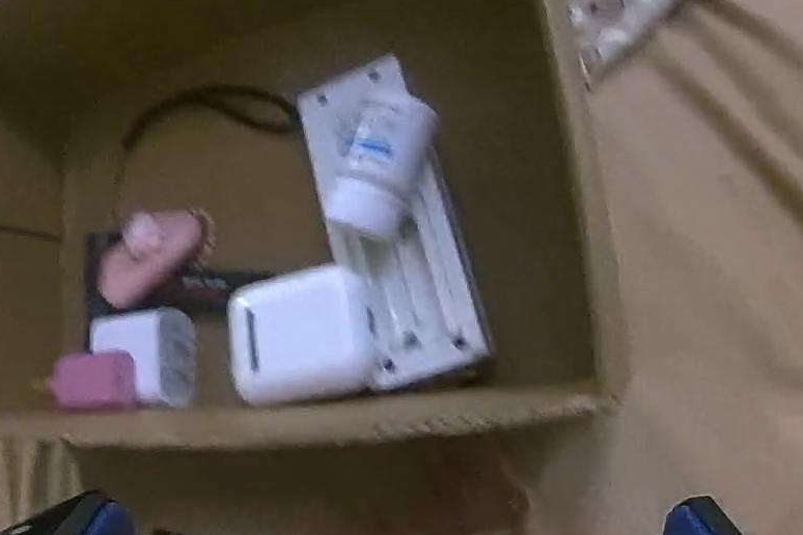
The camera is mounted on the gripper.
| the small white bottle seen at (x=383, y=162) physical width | 0.025 m. |
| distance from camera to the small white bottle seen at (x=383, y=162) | 0.197 m. |
